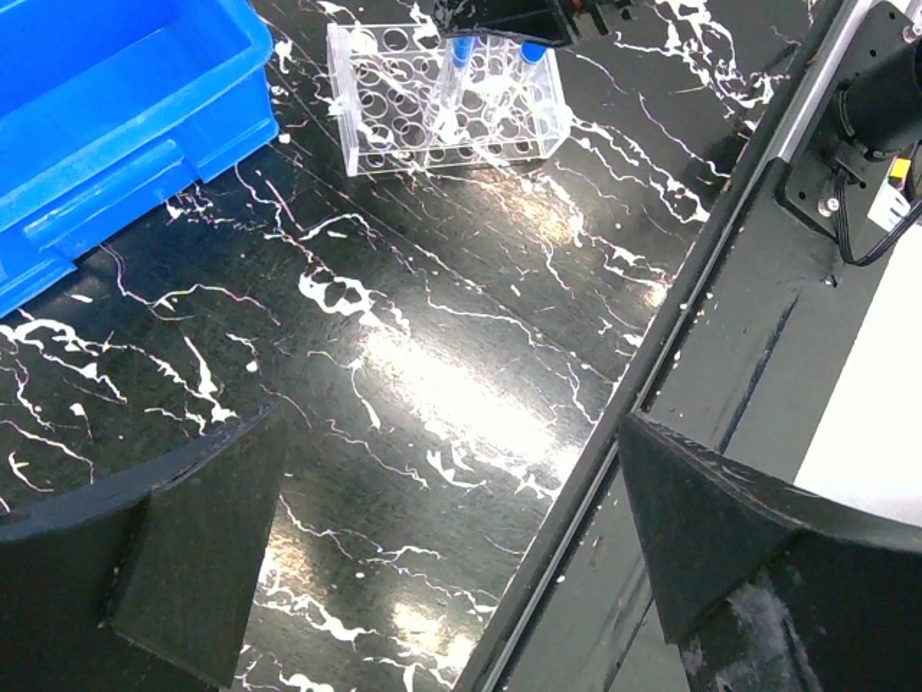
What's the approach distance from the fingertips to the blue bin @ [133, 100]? about 8.9 in
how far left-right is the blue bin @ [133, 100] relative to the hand 7.3 in left
